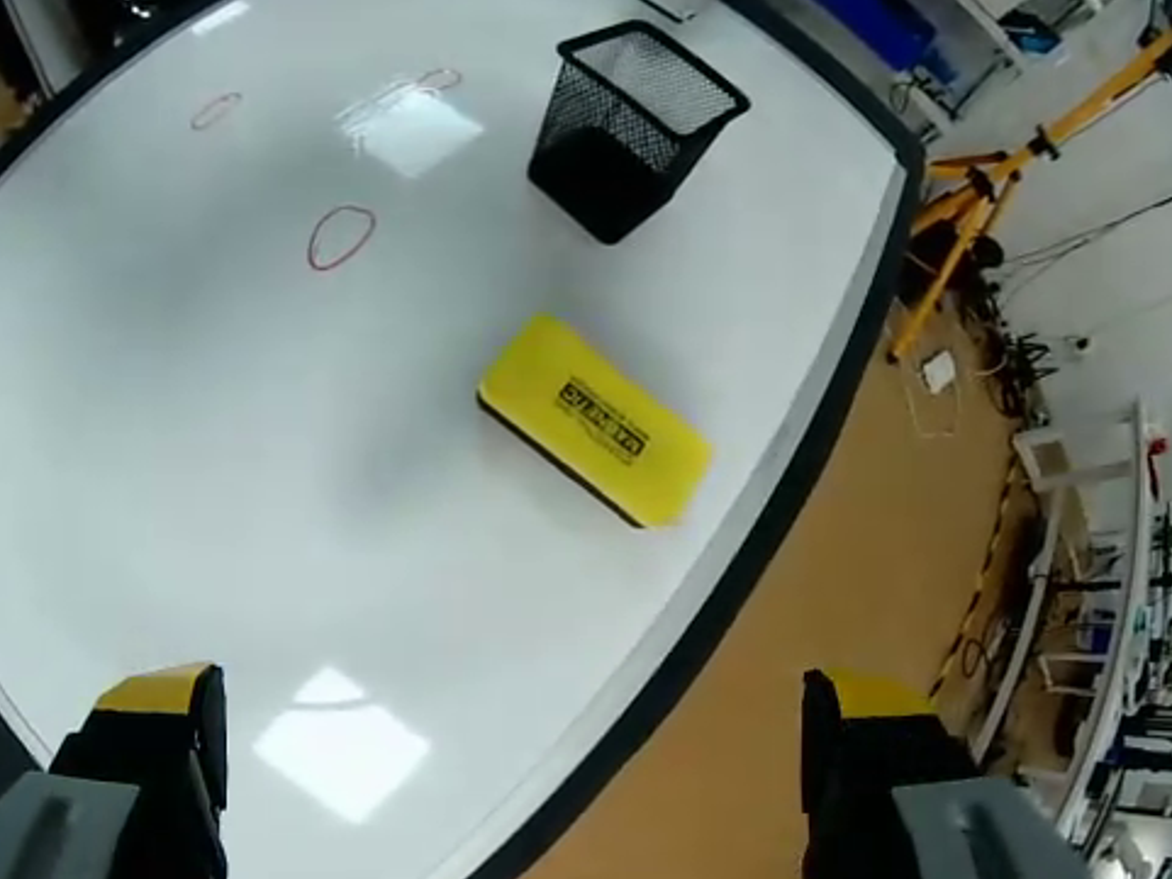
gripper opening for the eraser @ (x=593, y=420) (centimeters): 5
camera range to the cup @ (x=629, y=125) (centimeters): 19
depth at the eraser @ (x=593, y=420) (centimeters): 23
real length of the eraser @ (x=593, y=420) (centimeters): 11
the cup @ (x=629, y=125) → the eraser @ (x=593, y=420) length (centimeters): 14
